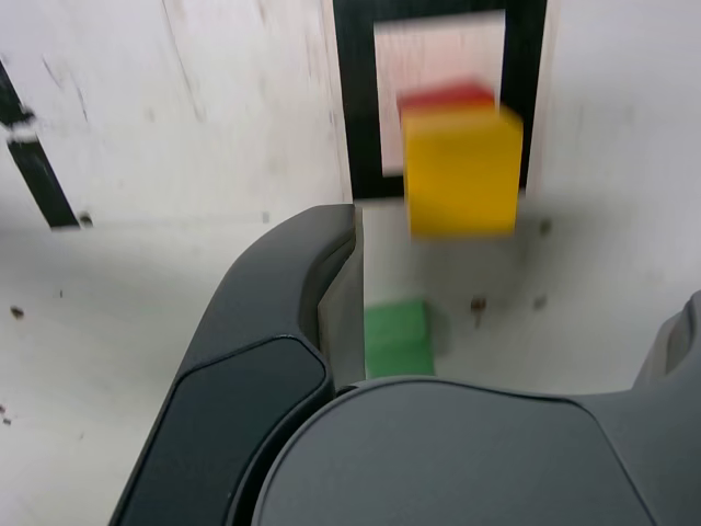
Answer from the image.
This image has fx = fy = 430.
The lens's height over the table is 8.9 inches.
